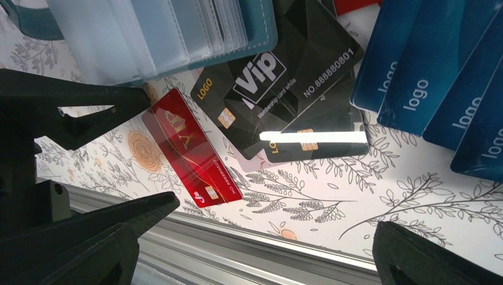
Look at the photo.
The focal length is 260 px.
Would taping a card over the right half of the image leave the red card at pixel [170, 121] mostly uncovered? Yes
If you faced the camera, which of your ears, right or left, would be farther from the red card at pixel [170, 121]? Left
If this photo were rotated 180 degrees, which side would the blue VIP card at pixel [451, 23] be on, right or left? Left
